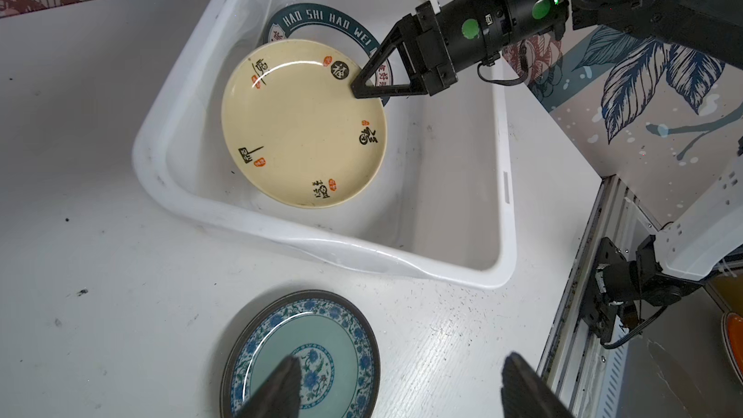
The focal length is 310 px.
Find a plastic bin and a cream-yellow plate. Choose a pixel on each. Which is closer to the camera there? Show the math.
Plastic bin: pixel (389, 235), depth ≈ 41.4 cm
Cream-yellow plate: pixel (304, 135), depth ≈ 30.4 cm
Depths: 30.4 < 41.4
Closer: cream-yellow plate
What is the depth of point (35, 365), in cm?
23.6
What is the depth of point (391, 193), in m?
0.439
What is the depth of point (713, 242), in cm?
38.5
